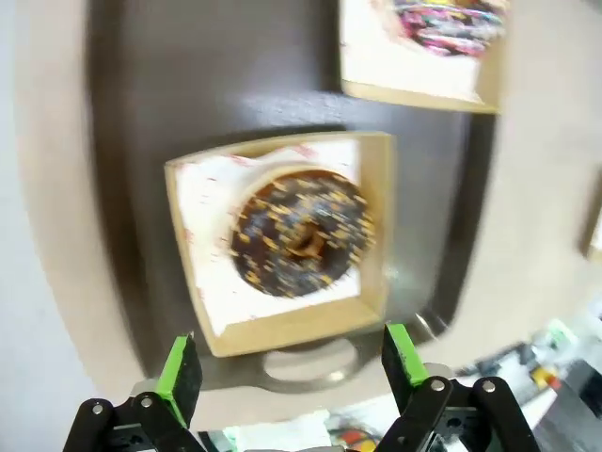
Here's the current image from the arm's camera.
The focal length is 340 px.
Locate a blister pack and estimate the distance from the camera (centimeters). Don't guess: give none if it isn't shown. none
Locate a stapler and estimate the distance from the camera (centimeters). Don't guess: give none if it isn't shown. none
what depth is the chocolate donut at pixel x=303, y=233 at
(Unit: centimeters)
Don't guess: give none if it isn't shown. 20.6
Between the spot at x=281, y=229 and the spot at x=151, y=339, how far is it? (Unit: centimeters) 14.7
